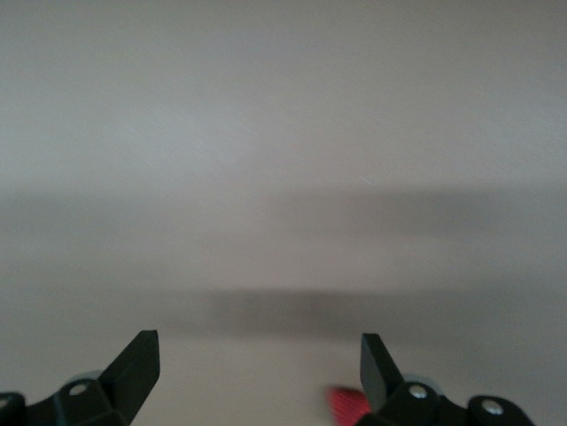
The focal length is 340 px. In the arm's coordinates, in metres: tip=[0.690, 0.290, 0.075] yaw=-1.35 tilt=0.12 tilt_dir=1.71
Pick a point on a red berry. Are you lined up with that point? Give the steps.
Red berry: pixel (345, 404)
Going straight down, the gripper lands at: (282, 288)
Gap right in the picture ~ 0.044 m
Gap up in the picture ~ -0.077 m
Picture right, in the arm's axes = (cos(yaw), sin(yaw)) = (cos(-1.35), sin(-1.35)) = (0.219, -0.976)
Picture up, in the arm's axes = (-sin(yaw), cos(yaw)) = (0.976, 0.219)
Move = gap right * picture right + gap up * picture up = 0.044 * (0.219, -0.976) + (-0.077) * (0.976, 0.219) = (-0.066, -0.060) m
Target = tip + move = (0.690, 0.290) + (-0.066, -0.060) = (0.624, 0.230) m
Distance to move = sqrt((-0.066)**2 + (-0.060)**2) = 0.089 m
Lined up (within 0.02 m)? 0.089 >= 0.02, so no
